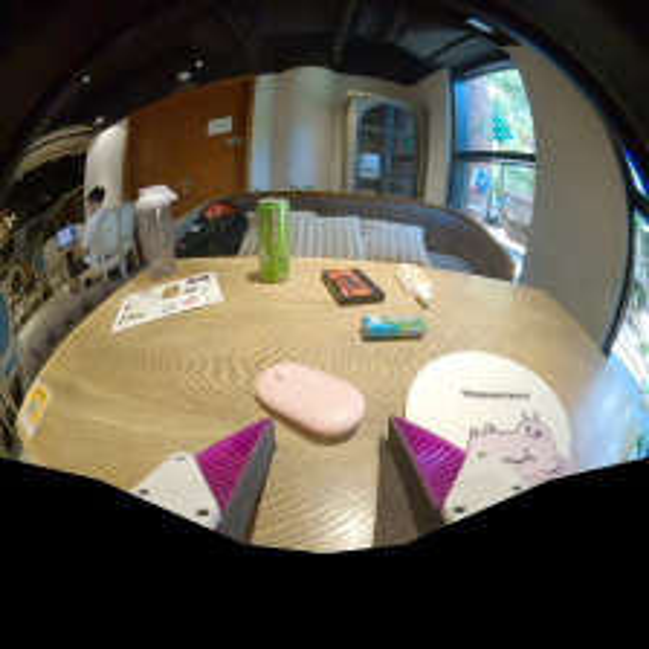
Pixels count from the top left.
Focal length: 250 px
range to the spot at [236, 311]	37.2 cm
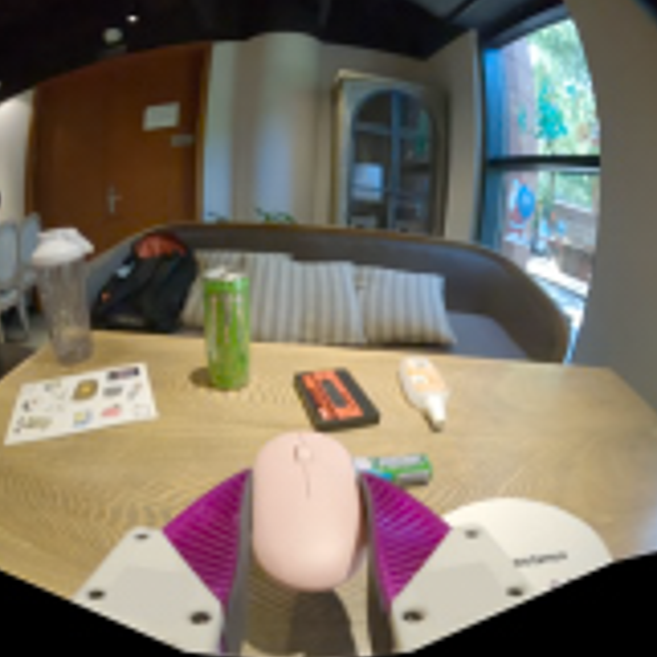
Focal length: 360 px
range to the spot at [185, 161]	265.9 cm
